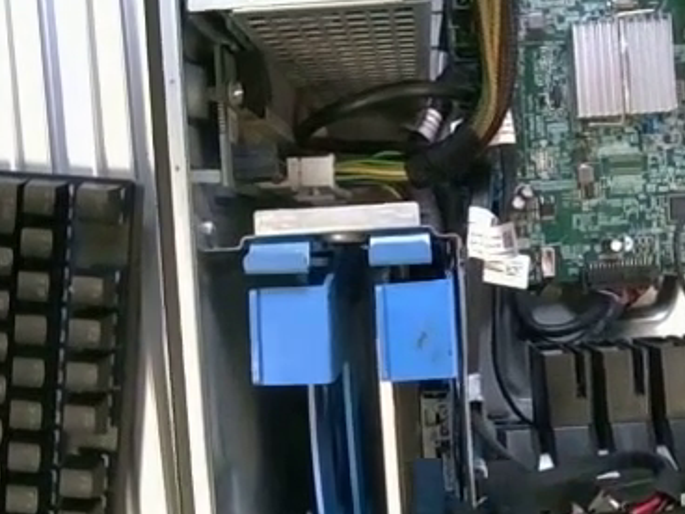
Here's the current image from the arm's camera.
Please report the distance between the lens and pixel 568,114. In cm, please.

I'd say 32.3 cm.

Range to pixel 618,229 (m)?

It's roughly 0.322 m from the lens.

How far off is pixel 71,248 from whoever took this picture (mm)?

343 mm, roughly.

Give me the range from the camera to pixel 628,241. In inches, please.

The depth is 12.6 in.

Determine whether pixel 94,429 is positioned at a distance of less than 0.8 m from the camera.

Yes

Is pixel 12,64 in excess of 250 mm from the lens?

Yes

